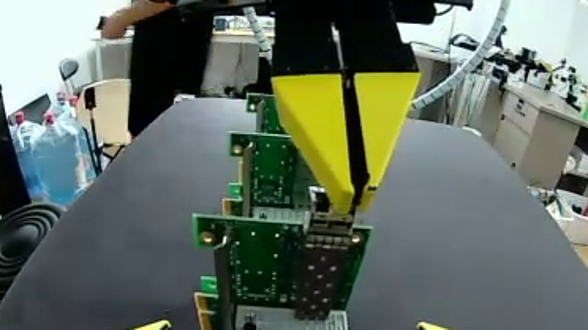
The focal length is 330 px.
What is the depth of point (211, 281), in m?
0.14
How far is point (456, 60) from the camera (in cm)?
216.7
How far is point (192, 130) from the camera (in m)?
0.54
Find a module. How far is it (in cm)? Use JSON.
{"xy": [271, 305], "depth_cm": 13.7}
